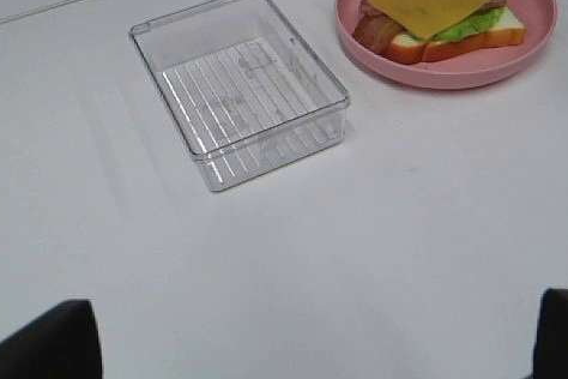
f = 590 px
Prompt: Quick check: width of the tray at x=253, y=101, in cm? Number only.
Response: 13.8

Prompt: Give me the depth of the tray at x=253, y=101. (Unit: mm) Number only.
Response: 539

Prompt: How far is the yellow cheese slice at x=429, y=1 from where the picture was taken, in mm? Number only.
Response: 565

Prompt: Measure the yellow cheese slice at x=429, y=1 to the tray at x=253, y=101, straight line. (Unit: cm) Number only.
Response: 19.4

